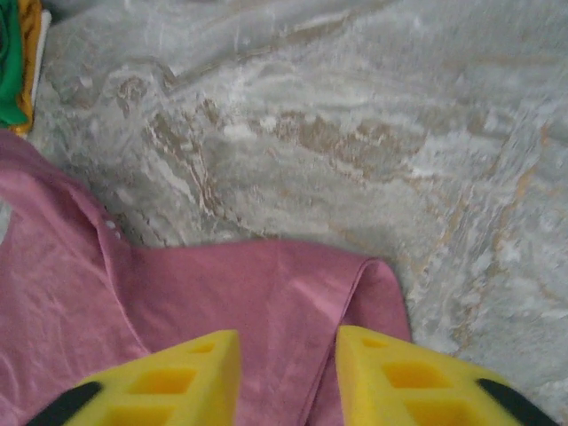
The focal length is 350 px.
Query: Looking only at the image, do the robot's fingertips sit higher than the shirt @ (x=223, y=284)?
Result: No.
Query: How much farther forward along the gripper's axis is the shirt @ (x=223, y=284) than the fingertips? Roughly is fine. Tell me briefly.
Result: 7 inches in the pointing direction.
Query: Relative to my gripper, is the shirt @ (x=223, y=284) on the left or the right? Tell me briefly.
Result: The shirt @ (x=223, y=284)? left.
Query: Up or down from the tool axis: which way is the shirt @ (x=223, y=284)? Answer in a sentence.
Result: Move the gripper down.
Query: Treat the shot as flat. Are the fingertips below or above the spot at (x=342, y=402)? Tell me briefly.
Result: In the shot, the fingertips are above the spot at (x=342, y=402).
